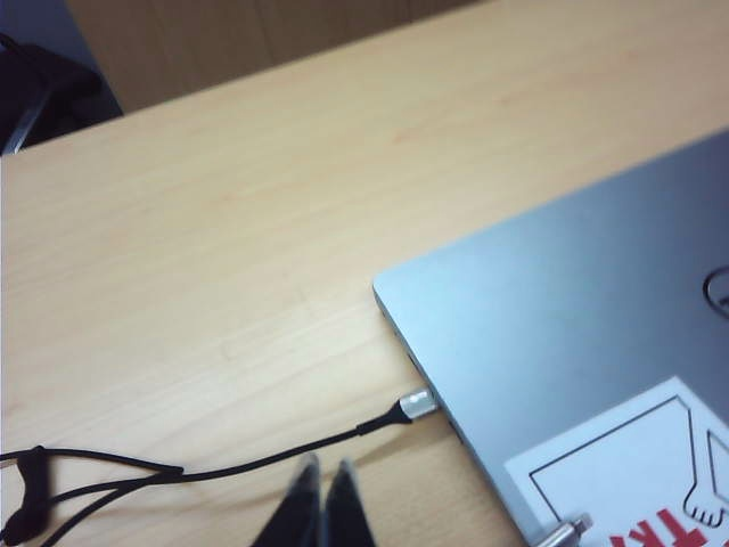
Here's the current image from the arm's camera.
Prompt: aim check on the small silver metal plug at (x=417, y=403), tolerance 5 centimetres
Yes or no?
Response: no

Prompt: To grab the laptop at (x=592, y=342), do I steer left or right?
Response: Looks like right.

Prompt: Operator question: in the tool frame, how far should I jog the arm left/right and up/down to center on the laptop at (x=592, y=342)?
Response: The in-plane displacement from the gripper axis to the laptop at (x=592, y=342) amounts to 11.5 centimetres to the right and 7.3 centimetres down.

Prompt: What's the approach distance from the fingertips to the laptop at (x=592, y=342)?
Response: I'd say 14.4 centimetres.

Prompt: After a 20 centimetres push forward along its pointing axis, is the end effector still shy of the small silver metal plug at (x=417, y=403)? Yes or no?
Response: no

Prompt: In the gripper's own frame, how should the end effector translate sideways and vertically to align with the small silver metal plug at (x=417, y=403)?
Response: Move 2.9 centimetres to the right and 9.9 centimetres down.

